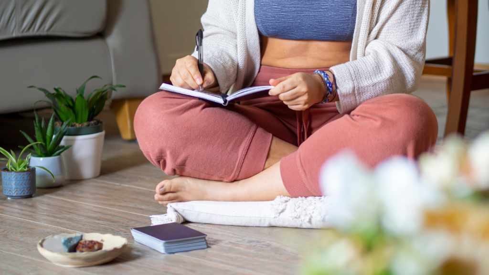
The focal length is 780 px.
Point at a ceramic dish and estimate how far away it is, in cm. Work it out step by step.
Position in the image: (86, 257)
Endpoints: (41, 254), (126, 246)
Size in the image = sqrt((126 - 41)^2 + (254 - 246)^2) = 85 px
Physical size: about 14.5 cm
Distance = focal length * physical size / size in the image = 780 * 14.5 / 85 = 133.1 cm
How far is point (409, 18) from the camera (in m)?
1.607
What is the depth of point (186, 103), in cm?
156.9
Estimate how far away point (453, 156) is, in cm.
79.6
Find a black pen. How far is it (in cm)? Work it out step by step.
Position in the image: (200, 56)
Endpoints: (199, 29), (202, 90)
Size in the image = sqrt((202 - 199)^2 + (90 - 29)^2) = 61 px
Physical size: about 12.2 cm
Distance = focal length * physical size / size in the image = 780 * 12.2 / 61 = 156.0 cm
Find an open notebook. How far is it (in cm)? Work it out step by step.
Position in the image: (222, 97)
Endpoints: (159, 88), (268, 95)
Size in the image = sqrt((268 - 159)^2 + (95 - 88)^2) = 109 px
Physical size: about 21.1 cm
Distance = focal length * physical size / size in the image = 780 * 21.1 / 109 = 151.0 cm
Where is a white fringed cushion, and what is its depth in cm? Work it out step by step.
Position in the image: (250, 212)
Endpoints: (151, 216), (327, 212)
Size in the image = sqrt((327 - 151)^2 + (216 - 212)^2) = 176 px
Physical size: about 34.5 cm
Distance = focal length * physical size / size in the image = 780 * 34.5 / 176 = 152.9 cm
